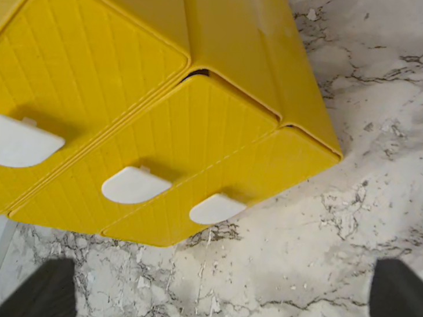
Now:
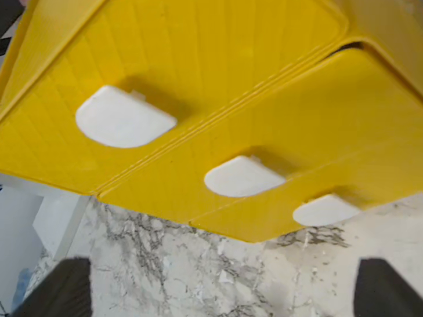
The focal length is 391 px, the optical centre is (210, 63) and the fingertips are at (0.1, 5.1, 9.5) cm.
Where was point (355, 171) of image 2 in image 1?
[234, 172]
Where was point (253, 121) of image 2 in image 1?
[136, 137]
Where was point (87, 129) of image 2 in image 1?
out of view
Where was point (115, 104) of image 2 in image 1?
[7, 130]
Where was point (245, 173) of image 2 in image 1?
[137, 181]
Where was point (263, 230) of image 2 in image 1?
[173, 234]
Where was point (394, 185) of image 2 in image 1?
[270, 182]
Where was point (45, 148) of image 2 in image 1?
out of view
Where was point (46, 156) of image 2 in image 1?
out of view
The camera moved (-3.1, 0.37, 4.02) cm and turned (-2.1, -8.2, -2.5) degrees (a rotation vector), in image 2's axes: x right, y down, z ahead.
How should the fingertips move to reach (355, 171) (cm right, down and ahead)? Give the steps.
In image 1: (234, 172)
Lens distortion: small
Corrected for the turn = (234, 172) rotated by (2.1, 8.2, 2.5) degrees = (286, 161)
Shift in x = 286 − 355 = -69 px
Pixels from centre = 286 − 210 = 76 px
Depth = (focal length × move right − pixels from centre × move ahead) ÷ shift = (391 × (-3.1) − 76 × 4.02) ÷ (-69) = (-1212.1 − 305.52) ÷ (-69) = -1517.62 ÷ (-69) = 22.0 cm
Right of the camera ≈ 8.2 cm
Down from the camera ≈ 5.7 cm
Offset = (right, down, depth) − fingertips = (8.2, 5.7, 22.0) − (0.1, 5.1, 9.5) = (8.1, 0.6, 12.5) cm
Would the fingertips close on that exact spot? no
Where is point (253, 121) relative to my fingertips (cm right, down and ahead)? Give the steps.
In image 1: (136, 137)
Lens distortion: small
Corrected for the turn = (136, 137) rotated by (2.1, 8.2, 2.5) degrees = (190, 119)
Shift in x = 190 − 253 = -63 px
Pixels from centre = 190 − 210 = -20 px
Depth = (focal length × move right − pixels from centre × move ahead) ÷ shift = (391 × (-3.1) − (-20) × 4.02) ÷ (-63) = (-1212.1 − (-80.4)) ÷ (-63) = -1131.7 ÷ (-63) = 18.0 cm
Right of the camera ≈ 2.0 cm
Down from the camera ≈ 2.5 cm
Offset = (right, down, depth) − fingertips = (2.0, 2.5, 18.0) − (0.1, 5.1, 9.5) = (1.9, -2.6, 8.5) cm
Would the fingertips close on that exact spot? no
